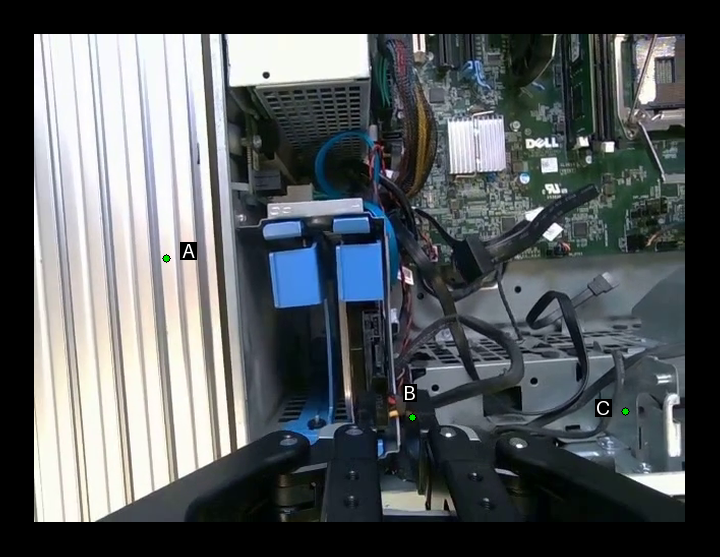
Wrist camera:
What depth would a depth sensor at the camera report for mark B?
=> Mark B is at a depth of 138 millimetres.
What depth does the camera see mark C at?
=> Mark C is at a depth of 214 millimetres.
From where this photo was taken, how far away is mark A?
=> Mark A lies at roughly 342 millimetres from the camera.
